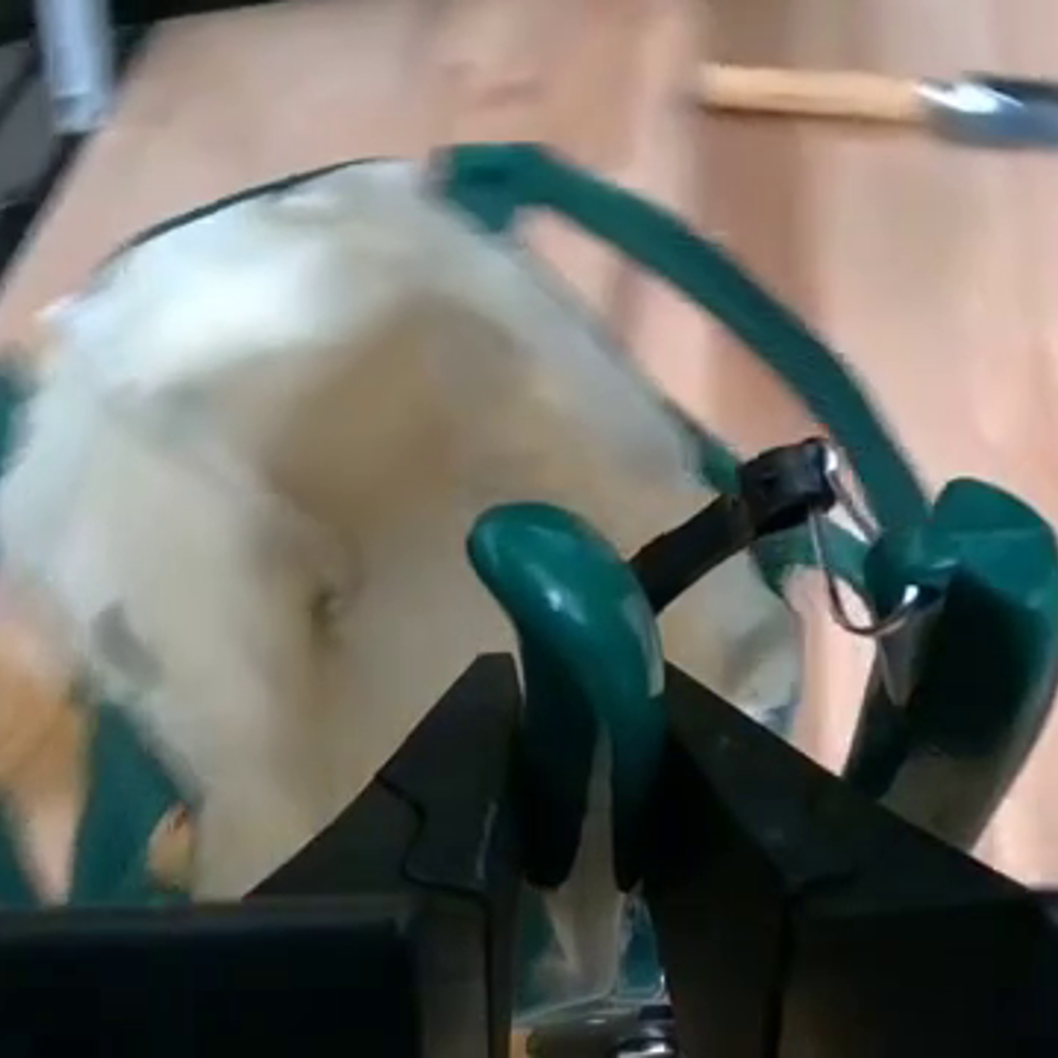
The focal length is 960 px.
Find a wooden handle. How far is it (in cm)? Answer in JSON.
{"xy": [824, 92], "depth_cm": 39.6}
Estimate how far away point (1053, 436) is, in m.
0.303
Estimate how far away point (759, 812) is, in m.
0.069
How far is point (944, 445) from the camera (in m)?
0.311
